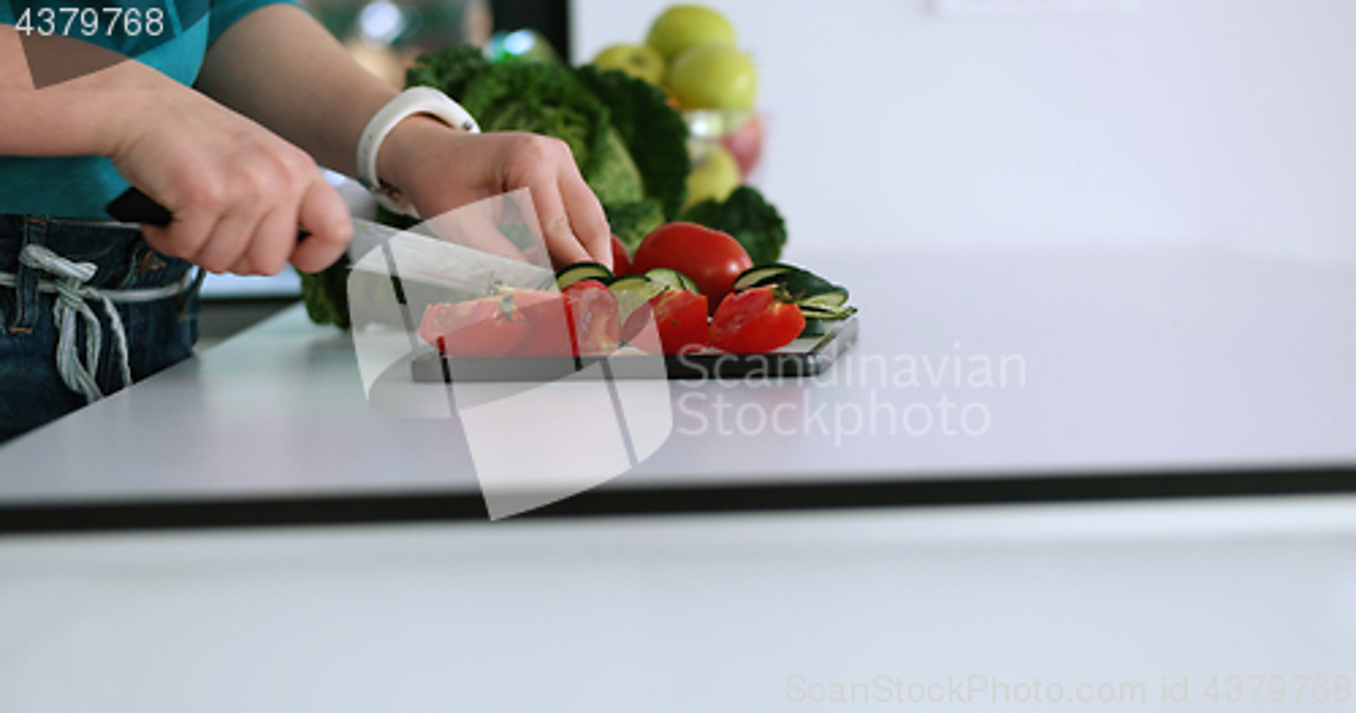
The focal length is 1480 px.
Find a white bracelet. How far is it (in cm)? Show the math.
Pixel: (389, 123)
Opposite edges: (364, 182), (440, 93)
Span in pixels = sqrt((440 - 364)^2 + (182 - 93)^2) = 117 px
Real span: about 7.5 cm
Distance from the camera = focal length * real span / span in pixels = 1480 * 7.5 / 117 = 94.9 cm
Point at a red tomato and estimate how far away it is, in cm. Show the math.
Pixel: (695, 256)
Opposite edges: (641, 242), (749, 267)
Span in pixels = sqrt((749 - 641)^2 + (267 - 242)^2) = 111 px
Real span: about 7.5 cm
Distance from the camera = focal length * real span / span in pixels = 1480 * 7.5 / 111 = 100.0 cm
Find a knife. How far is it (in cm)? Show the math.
Pixel: (400, 253)
Opposite edges: (112, 204), (551, 280)
Span in pixels = sqrt((551 - 112)^2 + (280 - 204)^2) = 446 px
Real span: about 26.1 cm
Distance from the camera = focal length * real span / span in pixels = 1480 * 26.1 / 446 = 86.6 cm
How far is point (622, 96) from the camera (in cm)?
129.0
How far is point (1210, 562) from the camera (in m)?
0.665
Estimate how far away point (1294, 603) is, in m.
0.673
